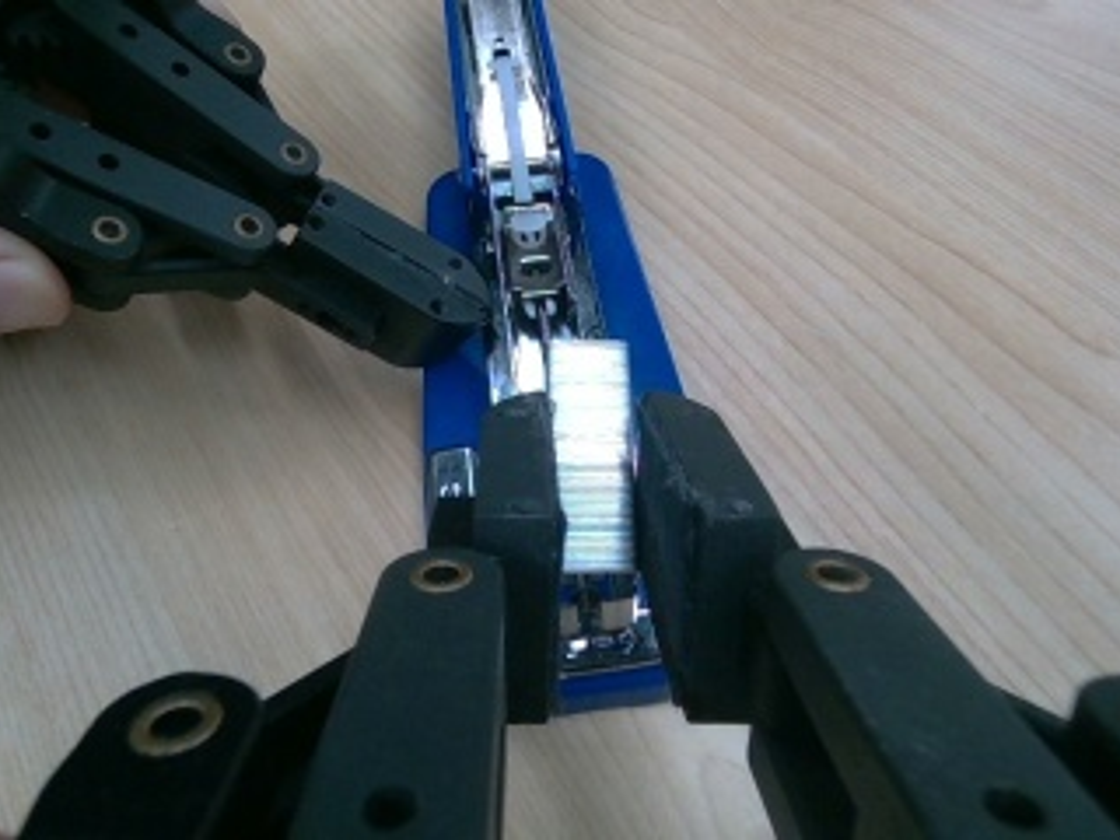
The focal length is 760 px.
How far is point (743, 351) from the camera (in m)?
0.178
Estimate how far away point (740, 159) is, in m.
0.208
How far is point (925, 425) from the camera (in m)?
0.166
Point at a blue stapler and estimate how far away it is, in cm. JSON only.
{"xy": [526, 208], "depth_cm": 16.0}
